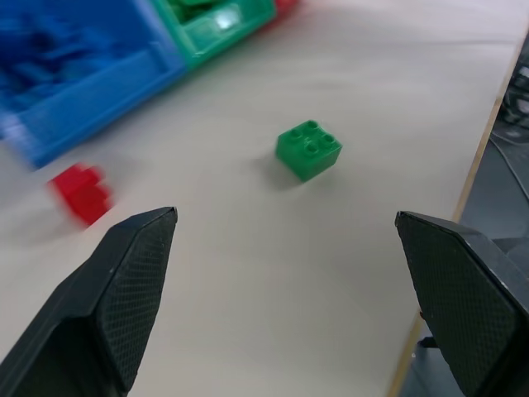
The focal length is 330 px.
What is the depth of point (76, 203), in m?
0.174
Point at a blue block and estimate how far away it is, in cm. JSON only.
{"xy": [131, 59], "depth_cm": 20.7}
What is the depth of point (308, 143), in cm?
21.1
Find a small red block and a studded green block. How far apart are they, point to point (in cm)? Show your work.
Small red block: at (79, 188), depth: about 17.1 cm
Studded green block: at (307, 149), depth: about 21.2 cm
Offset in the image plane: about 12.8 cm
Depth offset = 21.2 - 17.1 = 4.1 cm
Distance = sqrt(offset in the image plane^2 + depth offset^2) = sqrt(12.8^2 + 4.1^2) = 13.4 cm
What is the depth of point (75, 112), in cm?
18.7
